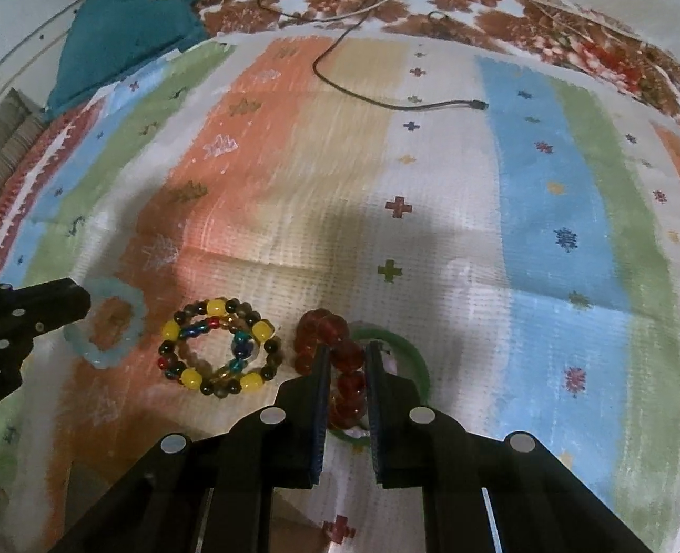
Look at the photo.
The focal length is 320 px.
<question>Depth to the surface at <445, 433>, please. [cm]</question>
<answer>It's 7 centimetres away.</answer>
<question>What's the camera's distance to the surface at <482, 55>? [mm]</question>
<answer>That's 371 millimetres.</answer>
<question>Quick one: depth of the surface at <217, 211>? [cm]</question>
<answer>That's 26 centimetres.</answer>
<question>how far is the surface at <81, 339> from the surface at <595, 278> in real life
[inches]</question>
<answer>About 17 inches apart.</answer>
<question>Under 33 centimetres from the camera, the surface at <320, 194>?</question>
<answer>yes</answer>
